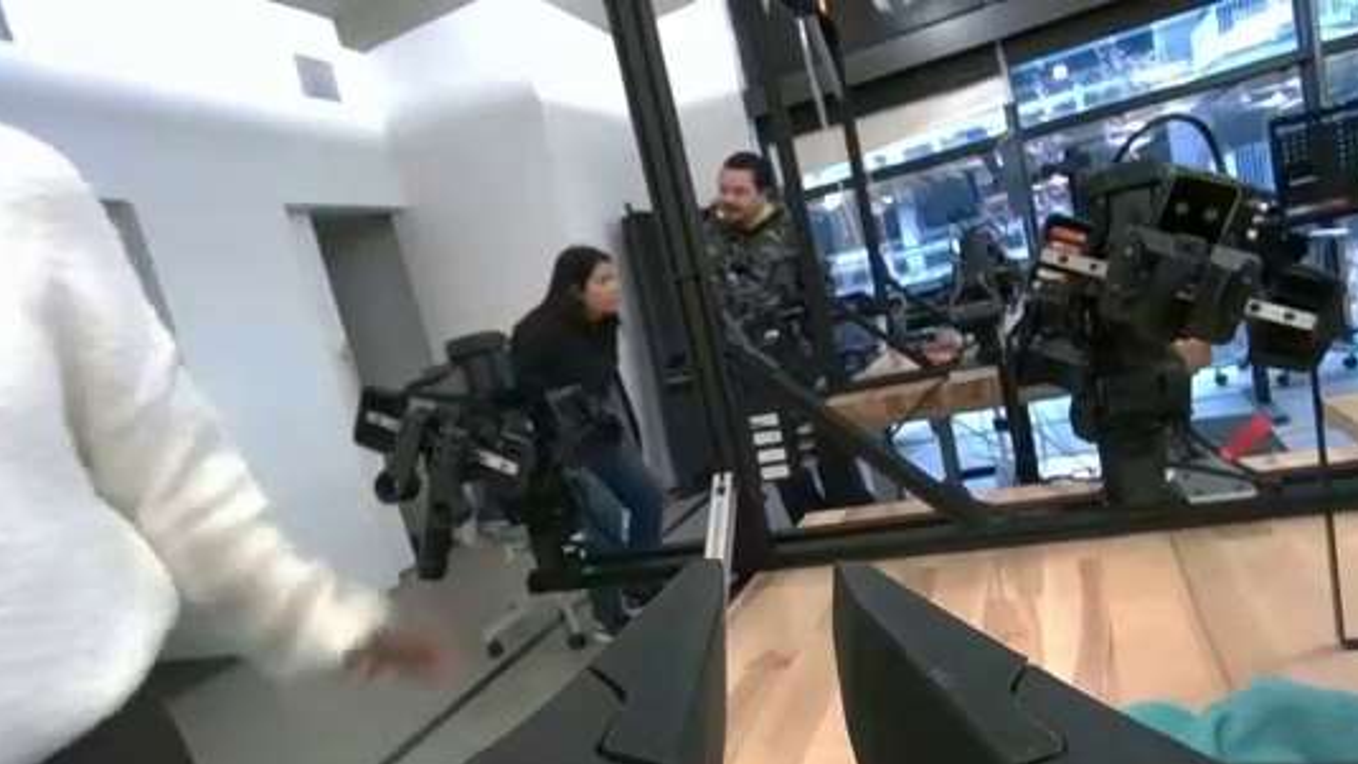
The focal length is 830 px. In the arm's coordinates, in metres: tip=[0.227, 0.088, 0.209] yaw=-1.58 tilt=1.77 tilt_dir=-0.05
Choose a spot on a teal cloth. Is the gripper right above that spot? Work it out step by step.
Teal cloth: pixel (1285, 722)
Where the gripper would land: below the picture
Gap right in the picture ≈ 0.173 m
Gap up in the picture ≈ 0.187 m
Picture right, in the arm's axes = (cos(yaw), sin(yaw)) = (cos(-1.58), sin(-1.58)) = (-0.009, -1.000)
Picture up, in the arm's axes = (-sin(yaw), cos(yaw)) = (1.000, -0.009)
Move = gap right × picture right + gap up × picture up = 0.173 × (-0.009, -1.000) + 0.187 × (1.000, -0.009) = (0.185, -0.175) m
New position = tip + move = (0.227, 0.088) + (0.185, -0.175) = (0.412, -0.087) m
Distance to move = √(0.185² + (-0.175)²) = 0.255 m
Lined up (within 0.02 m)? 0.255 ≥ 0.02, so no
